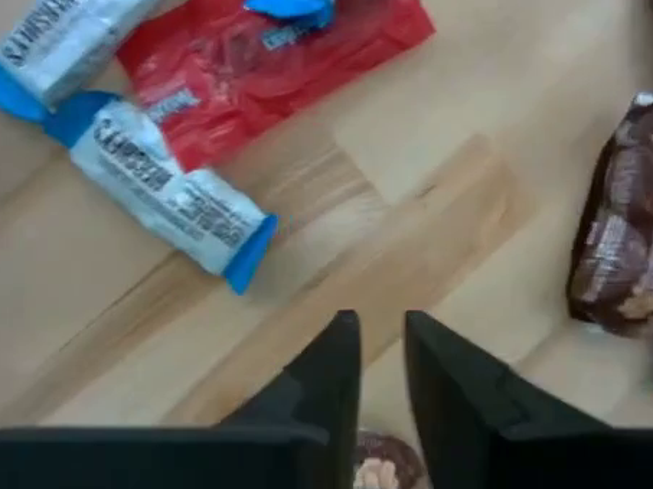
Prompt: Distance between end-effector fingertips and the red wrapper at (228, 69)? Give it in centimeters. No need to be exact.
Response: 12 cm

